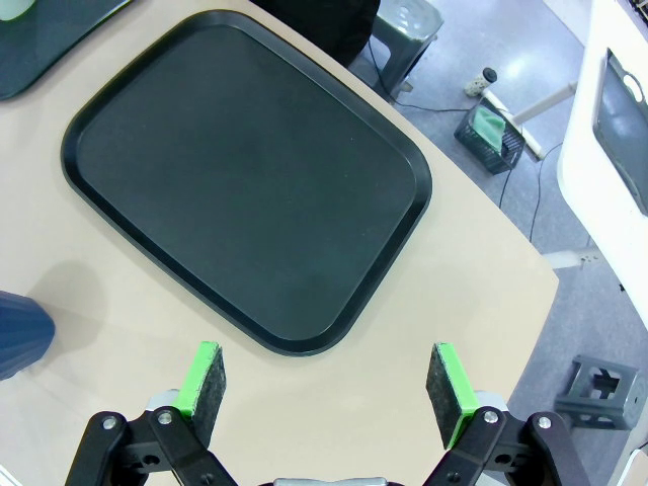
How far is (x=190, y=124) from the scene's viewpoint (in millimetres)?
333

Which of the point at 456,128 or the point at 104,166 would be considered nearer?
the point at 104,166

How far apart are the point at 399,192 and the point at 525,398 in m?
1.567

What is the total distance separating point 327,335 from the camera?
0.338 metres

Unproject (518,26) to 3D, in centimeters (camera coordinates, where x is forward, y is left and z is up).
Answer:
(181.0, -124.8, 144.3)

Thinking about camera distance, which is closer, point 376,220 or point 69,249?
point 69,249

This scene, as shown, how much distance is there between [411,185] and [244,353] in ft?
0.814

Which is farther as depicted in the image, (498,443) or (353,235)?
(353,235)

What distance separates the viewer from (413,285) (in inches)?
15.02

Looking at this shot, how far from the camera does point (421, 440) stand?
14.16 inches

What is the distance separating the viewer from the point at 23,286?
26.7 cm

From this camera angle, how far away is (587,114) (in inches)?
22.01

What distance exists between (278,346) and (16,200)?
0.306 m

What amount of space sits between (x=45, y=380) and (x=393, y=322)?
359 millimetres

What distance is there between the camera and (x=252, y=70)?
1.179 ft

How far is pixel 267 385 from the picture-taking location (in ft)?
1.064

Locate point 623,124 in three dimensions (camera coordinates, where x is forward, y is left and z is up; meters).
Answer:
(0.569, -0.647, 0.275)

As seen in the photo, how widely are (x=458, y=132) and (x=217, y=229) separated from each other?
1.434m

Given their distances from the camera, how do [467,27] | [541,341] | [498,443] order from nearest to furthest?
[498,443] < [541,341] < [467,27]

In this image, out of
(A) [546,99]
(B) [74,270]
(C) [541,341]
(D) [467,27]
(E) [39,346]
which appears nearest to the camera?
(E) [39,346]

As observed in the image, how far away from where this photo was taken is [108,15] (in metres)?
0.313

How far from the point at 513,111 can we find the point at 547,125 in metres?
0.283

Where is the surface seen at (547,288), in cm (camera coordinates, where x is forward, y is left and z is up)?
(44.6, -31.0, -5.2)
